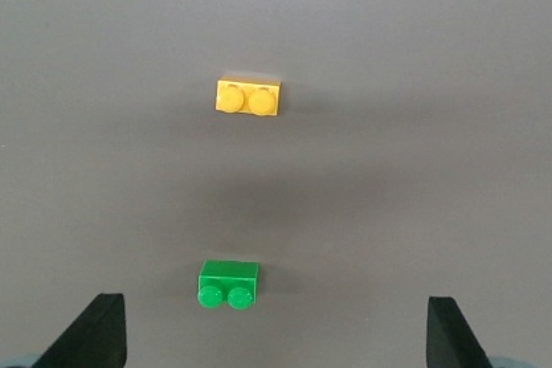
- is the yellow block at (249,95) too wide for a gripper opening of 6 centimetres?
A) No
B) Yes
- A
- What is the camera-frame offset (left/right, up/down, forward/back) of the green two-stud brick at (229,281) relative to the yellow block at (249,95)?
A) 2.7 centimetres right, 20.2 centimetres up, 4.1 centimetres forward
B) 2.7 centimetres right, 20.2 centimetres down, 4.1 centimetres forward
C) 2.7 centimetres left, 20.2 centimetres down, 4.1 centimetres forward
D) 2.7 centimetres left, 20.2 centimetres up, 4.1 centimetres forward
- C
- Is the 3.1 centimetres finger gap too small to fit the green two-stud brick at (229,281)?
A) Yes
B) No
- A
